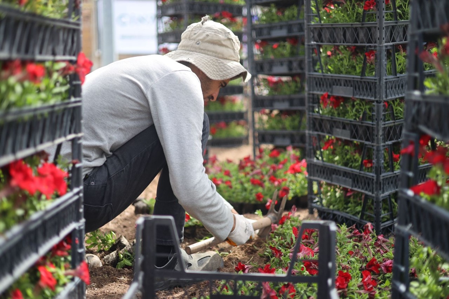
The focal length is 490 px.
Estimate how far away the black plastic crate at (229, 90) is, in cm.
627.3
